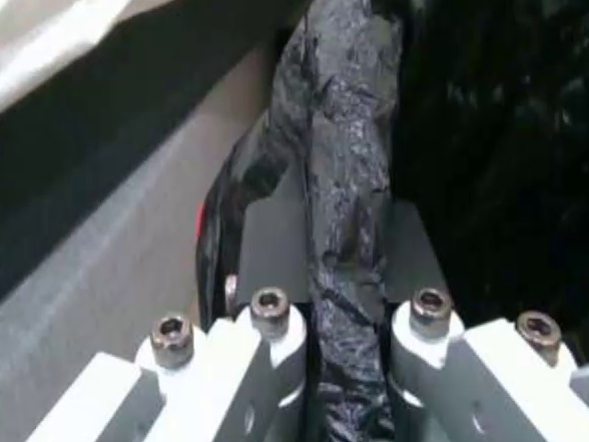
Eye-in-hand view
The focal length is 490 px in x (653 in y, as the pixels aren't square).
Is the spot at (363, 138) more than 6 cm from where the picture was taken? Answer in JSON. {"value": true}
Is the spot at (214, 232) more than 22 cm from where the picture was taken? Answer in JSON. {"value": false}
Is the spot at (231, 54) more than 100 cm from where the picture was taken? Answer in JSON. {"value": false}
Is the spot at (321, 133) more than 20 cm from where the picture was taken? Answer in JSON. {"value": false}
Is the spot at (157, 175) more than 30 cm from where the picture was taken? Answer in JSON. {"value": true}
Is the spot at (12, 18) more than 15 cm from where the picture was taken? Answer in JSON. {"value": true}
